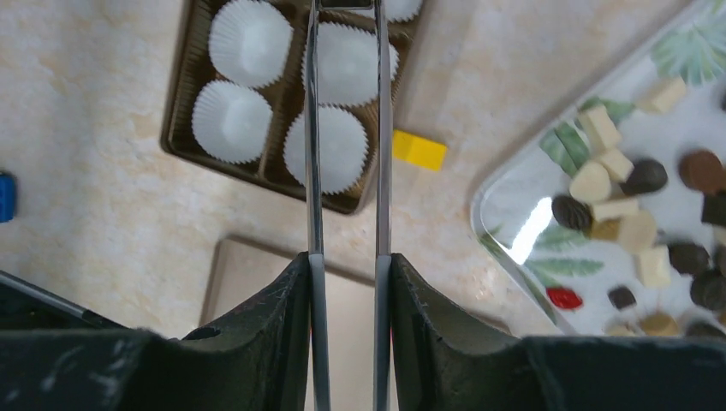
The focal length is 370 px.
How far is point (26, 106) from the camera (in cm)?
41.9
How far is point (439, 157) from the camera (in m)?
0.330
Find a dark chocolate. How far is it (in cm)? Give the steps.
Location: (689, 257)
Edges: (689, 243), (689, 274)
Apparent size = 274 - 243 = 31 px
Actual size ~ 2.6 cm
Distance from the camera = focal length * actual size / apparent size = 370 * 2.6 / 31 = 31.0 cm
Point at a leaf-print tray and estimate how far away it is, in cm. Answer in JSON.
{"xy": [548, 256], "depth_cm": 34.7}
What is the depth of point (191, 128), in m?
0.359
